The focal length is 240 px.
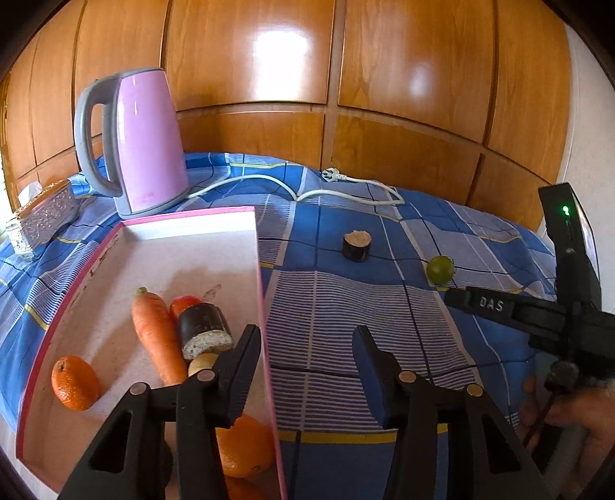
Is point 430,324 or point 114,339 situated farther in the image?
point 430,324

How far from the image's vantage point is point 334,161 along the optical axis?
476 mm

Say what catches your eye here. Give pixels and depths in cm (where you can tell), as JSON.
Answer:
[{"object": "green fruit", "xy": [440, 268], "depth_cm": 23.3}, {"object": "pink-rimmed tray", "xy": [192, 218], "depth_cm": 25.5}, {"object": "carrot", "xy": [155, 334], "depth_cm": 12.6}, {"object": "roll", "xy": [357, 245], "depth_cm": 25.1}, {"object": "silver tissue box", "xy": [46, 215]}, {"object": "pink kettle", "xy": [142, 142], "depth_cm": 24.5}]

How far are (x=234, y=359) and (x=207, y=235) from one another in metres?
0.210

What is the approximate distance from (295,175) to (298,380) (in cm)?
39.5

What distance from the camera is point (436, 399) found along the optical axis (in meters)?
0.063

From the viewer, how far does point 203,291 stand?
19.6 cm

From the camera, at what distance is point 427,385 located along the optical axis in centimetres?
6.8

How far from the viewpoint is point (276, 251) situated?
0.847ft

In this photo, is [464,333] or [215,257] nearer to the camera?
[464,333]

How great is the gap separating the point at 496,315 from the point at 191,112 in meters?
0.605

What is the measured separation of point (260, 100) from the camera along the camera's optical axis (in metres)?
0.394

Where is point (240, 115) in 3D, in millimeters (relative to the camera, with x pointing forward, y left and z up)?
(411, 139, 322)

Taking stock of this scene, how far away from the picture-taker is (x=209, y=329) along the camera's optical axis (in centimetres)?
12.8

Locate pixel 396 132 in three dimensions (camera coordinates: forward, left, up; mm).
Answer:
(421, -194, 290)

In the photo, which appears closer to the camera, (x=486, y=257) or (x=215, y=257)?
(x=215, y=257)

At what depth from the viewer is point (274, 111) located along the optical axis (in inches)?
16.09

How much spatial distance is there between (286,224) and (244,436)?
258mm
